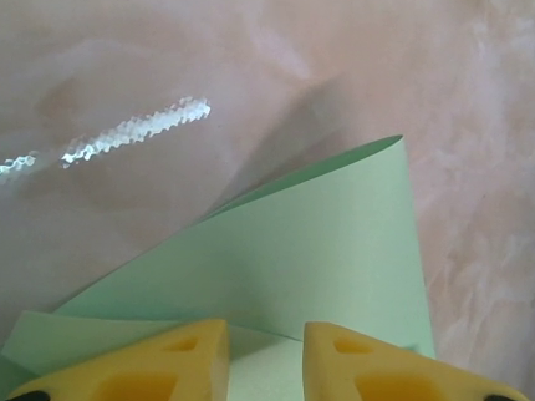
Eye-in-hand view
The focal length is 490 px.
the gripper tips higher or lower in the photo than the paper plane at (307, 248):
lower
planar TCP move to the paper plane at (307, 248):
right 1 centimetre and up 1 centimetre
